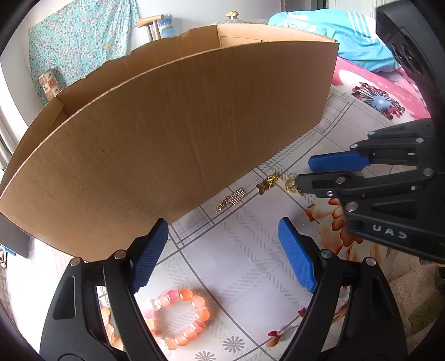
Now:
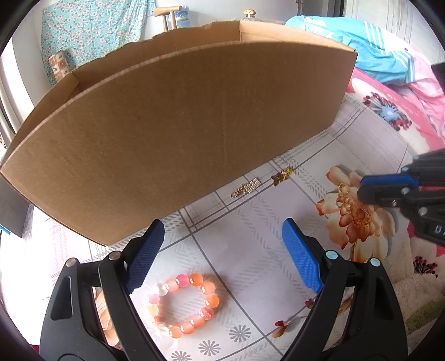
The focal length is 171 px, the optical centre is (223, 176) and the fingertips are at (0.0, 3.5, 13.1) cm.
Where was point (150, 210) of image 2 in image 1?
[136, 230]
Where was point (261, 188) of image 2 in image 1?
[246, 198]
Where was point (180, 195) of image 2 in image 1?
[164, 213]
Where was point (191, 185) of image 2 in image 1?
[175, 202]
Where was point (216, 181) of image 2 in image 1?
[200, 195]
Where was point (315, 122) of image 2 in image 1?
[302, 121]
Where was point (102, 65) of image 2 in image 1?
[84, 86]
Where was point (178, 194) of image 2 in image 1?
[163, 213]
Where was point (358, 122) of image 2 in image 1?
[348, 116]
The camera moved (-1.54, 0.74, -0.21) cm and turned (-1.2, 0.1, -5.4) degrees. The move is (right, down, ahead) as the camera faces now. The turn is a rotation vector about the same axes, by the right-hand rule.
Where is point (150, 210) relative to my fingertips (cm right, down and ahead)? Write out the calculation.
Same point in image 1: (136, 230)
Lens distortion: too large to triangulate
Depth ~ 11.4 cm
Right of the camera ~ -5.3 cm
Down from the camera ~ 2.4 cm
Offset = (right, down, depth) - fingertips = (-5.3, 2.4, 11.4) - (0.0, 3.5, 13.1) = (-5.3, -1.1, -1.7) cm
Would the fingertips close on that exact spot? no
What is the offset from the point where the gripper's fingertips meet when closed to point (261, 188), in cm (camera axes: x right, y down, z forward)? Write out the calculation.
Same point in image 1: (246, 198)
Lens distortion: too large to triangulate
Depth ~ 14.6 cm
Right of the camera = (x - centre x) * depth / focal length = (261 - 223) * 14.6 / 171 = 3.2 cm
Down from the camera = (y - centre y) * depth / focal length = (188 - 176) * 14.6 / 171 = 1.0 cm
Offset = (right, down, depth) - fingertips = (3.2, 1.0, 14.6) - (0.0, 3.5, 13.1) = (3.2, -2.5, 1.5) cm
Would the fingertips close on that exact spot? no
